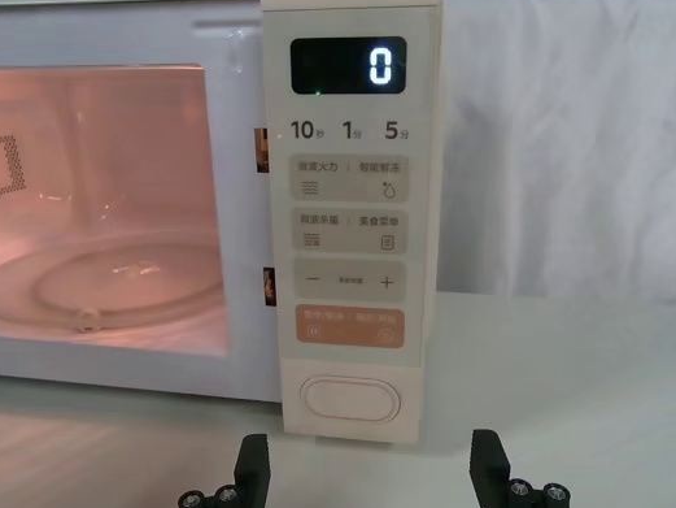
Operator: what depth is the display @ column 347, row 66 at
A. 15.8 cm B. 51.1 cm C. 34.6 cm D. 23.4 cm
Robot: D
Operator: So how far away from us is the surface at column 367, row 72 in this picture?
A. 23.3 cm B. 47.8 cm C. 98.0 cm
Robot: A
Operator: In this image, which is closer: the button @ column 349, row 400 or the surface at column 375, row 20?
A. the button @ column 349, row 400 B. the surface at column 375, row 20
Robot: B
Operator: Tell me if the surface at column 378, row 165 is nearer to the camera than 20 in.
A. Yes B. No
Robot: A
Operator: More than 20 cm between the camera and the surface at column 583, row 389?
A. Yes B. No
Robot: A
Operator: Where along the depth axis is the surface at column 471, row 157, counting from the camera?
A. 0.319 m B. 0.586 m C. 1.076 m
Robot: B
